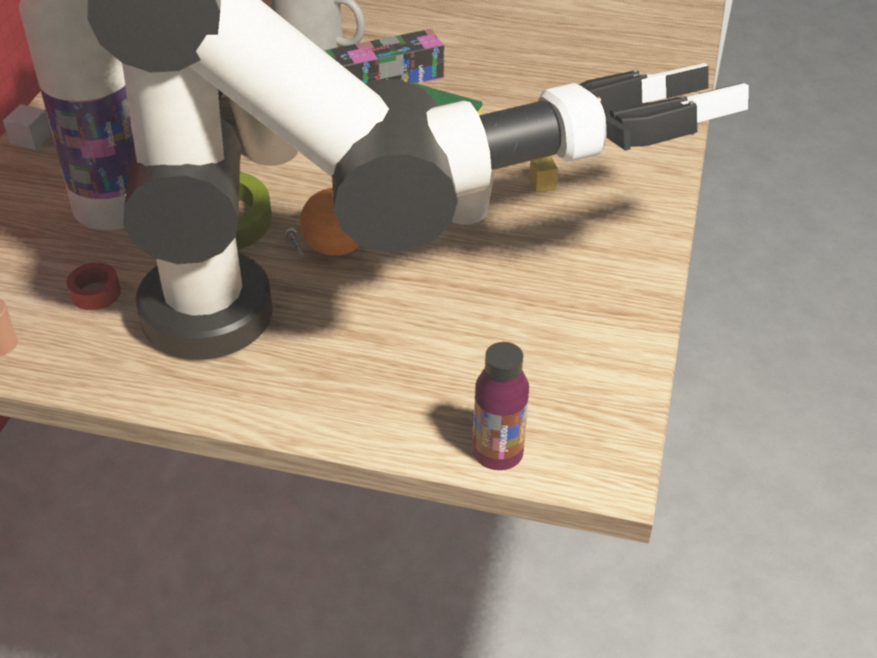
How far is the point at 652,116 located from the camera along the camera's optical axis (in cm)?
93.0

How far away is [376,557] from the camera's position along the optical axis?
183.4 centimetres

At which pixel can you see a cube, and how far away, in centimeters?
[27, 127], 129.2 centimeters

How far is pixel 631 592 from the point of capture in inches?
70.56

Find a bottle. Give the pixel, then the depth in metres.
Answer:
[500,408], 0.941 metres

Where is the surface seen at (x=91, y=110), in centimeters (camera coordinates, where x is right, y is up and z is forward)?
(-32.5, 20.4, 111.7)

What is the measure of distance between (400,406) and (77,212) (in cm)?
41.8

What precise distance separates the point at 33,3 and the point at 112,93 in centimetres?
10.6

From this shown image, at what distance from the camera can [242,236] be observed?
3.896 feet

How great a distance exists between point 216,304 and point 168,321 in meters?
0.045

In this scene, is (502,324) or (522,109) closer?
(522,109)

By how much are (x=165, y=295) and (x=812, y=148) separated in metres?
1.902

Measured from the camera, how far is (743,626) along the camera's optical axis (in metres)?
1.751

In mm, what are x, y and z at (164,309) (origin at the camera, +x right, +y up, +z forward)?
(-248, 17, 1081)

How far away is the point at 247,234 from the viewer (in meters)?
1.190

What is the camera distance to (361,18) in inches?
55.15

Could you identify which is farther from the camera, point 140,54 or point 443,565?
point 443,565

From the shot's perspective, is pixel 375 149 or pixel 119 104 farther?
pixel 119 104

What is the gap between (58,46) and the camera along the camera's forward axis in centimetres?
106.8
